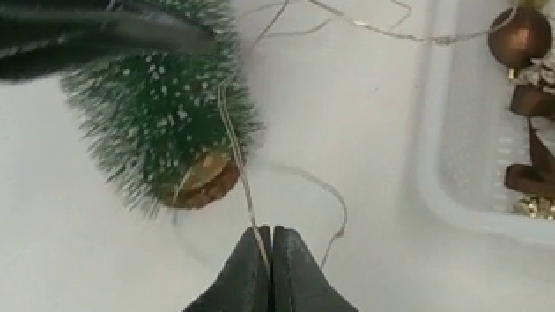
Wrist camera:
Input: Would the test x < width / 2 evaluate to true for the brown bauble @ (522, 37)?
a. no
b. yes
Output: a
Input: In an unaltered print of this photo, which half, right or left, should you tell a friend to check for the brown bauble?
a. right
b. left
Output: a
